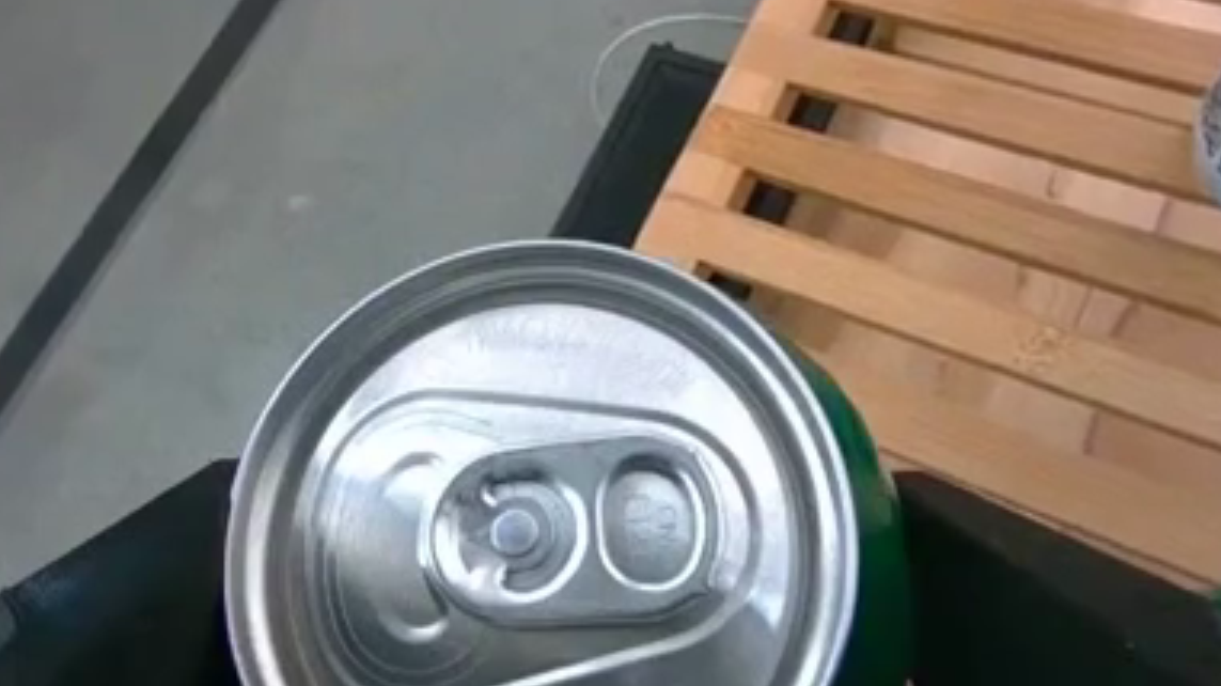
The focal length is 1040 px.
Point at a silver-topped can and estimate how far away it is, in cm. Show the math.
Position in the image: (572, 594)
Edges: (229, 567), (902, 567)
Size in pixels = 902 − 229 = 673 px
Actual size ≈ 5.8 cm
Distance from the camera = focal length × actual size / size in pixels = 1040 × 5.8 / 673 = 9.0 cm
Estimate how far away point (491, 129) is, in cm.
150.5
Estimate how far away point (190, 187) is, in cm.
160.7
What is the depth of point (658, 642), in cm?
8.3
